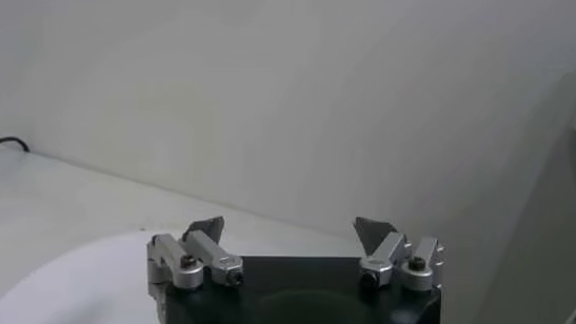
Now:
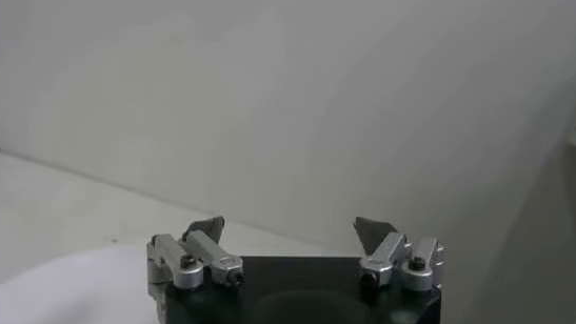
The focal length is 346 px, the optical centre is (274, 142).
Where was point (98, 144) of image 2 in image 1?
[121, 143]
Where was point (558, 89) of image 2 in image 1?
[562, 79]
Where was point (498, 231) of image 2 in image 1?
[507, 220]
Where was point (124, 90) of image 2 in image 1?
[145, 92]
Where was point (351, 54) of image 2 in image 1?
[357, 51]
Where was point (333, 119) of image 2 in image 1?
[341, 114]
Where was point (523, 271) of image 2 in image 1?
[534, 259]
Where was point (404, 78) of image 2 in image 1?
[409, 72]
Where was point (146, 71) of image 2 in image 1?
[165, 73]
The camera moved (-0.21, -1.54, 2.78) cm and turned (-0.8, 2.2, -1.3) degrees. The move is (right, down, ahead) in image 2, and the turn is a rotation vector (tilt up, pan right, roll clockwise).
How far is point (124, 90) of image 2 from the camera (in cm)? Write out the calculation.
Same point in image 1: (145, 92)
Lens distortion: small
Without the rotation = (145, 92) rotated by (0.8, -2.2, 1.3) degrees = (131, 83)
Shift in x = 131 - 124 = 7 px, too small to triangulate
Depth by eye ≈ 52.4 cm
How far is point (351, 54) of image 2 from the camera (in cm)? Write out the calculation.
Same point in image 1: (357, 51)
Lens distortion: small
Without the rotation = (357, 51) rotated by (0.8, -2.2, 1.3) degrees = (345, 48)
Shift in x = 345 - 351 = -6 px, too small to triangulate
Depth by eye ≈ 49.7 cm
